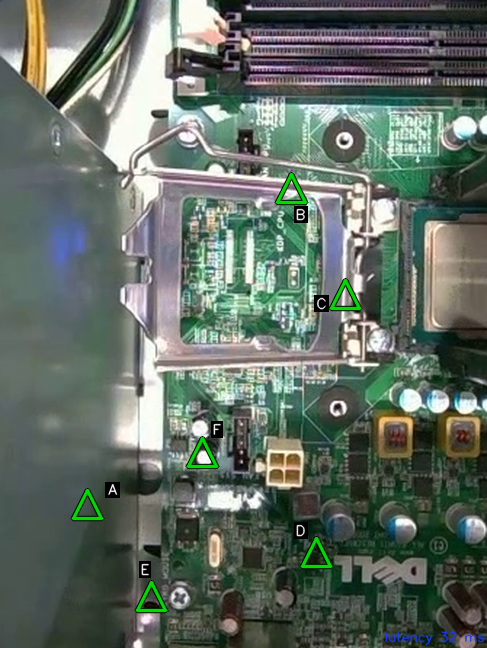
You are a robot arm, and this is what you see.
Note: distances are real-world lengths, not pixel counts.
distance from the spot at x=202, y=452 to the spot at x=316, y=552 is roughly 44 millimetres
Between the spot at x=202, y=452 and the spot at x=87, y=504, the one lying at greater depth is the spot at x=202, y=452.
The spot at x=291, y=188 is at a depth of 146 millimetres.
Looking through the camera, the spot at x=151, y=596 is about 174 millimetres away.
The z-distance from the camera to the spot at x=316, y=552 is 166 millimetres.
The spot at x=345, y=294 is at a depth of 153 millimetres.
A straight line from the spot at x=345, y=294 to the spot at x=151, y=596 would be 107 millimetres long.
